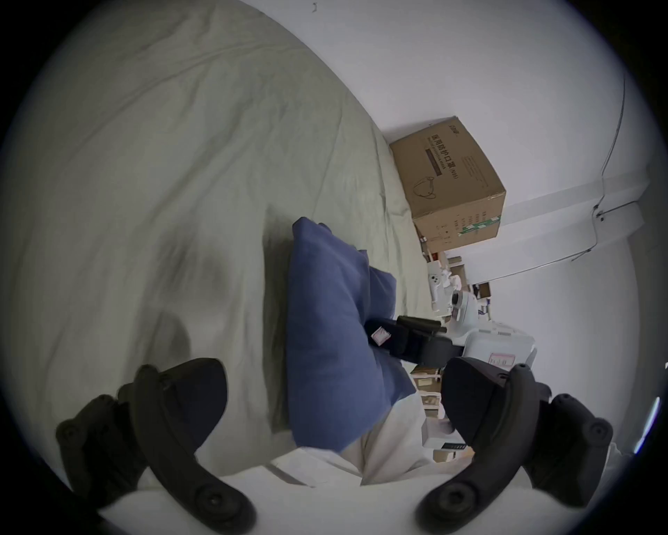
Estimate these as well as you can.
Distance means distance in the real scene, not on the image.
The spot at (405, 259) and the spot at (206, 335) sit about 53 centimeters from each other.
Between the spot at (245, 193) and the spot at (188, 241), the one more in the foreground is the spot at (188, 241).
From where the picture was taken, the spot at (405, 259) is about 55 centimeters away.
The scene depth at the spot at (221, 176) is 14 centimeters.
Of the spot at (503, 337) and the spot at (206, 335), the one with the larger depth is the spot at (503, 337).
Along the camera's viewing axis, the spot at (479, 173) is 71 centimeters out.
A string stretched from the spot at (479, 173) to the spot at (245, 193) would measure 102 centimeters.
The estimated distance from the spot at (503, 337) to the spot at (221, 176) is 32 centimeters.
